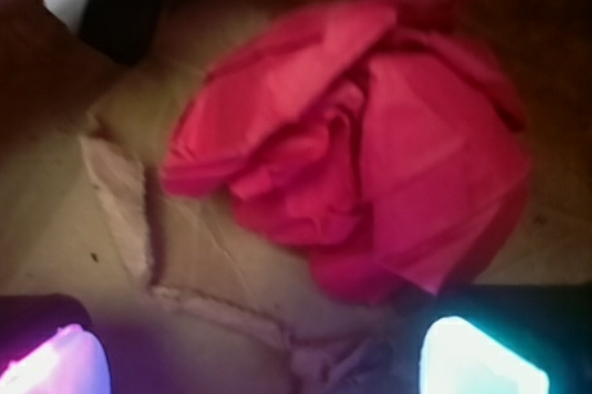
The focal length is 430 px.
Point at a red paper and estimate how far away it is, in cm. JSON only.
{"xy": [354, 130], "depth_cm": 5.7}
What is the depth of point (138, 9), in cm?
9.2
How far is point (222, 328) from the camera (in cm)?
8.3
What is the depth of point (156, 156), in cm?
8.9
